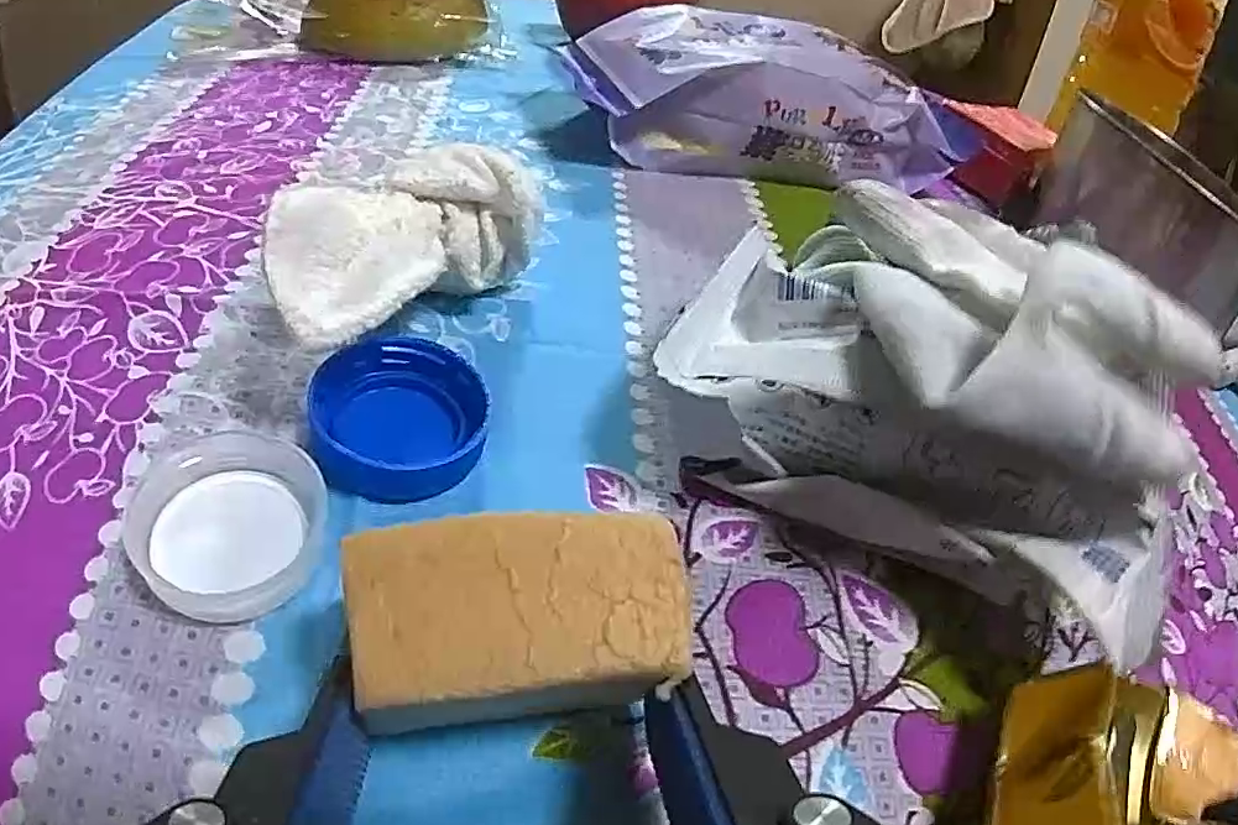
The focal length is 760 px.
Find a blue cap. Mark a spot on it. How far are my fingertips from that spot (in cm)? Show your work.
Where the fingertips would meet: at (509, 692), depth: about 13.1 cm
Blue cap: at (395, 419), depth: about 17.3 cm
Ahead = object depth - fingertip depth = 17.3 - 13.1 = 4.2 cm
Right of the fingertips: about -2.6 cm
Down from the fingertips: about -5.2 cm
Straight-line distance = sqrt(ahead^2 + right^2 + down^2) = sqrt(4.2^2 + (-2.6)^2 + (-5.2)^2) = 7.2 cm
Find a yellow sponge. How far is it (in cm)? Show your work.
Position in the image: (508, 604)
Edge pixels: (346, 633), (689, 593)
Span in the image = sqrt((689 - 346)^2 + (633 - 593)^2) = 345 px
Actual span: about 5.1 cm
Distance from the camera = focal length * actual span / span in the image = 760 * 5.1 / 345 = 11.2 cm
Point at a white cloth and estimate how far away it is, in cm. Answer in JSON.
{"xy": [400, 234], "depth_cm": 17.2}
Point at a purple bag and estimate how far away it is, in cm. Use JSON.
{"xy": [764, 97], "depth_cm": 25.8}
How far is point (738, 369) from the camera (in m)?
0.152
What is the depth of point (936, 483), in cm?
13.8
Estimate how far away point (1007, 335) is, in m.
0.123
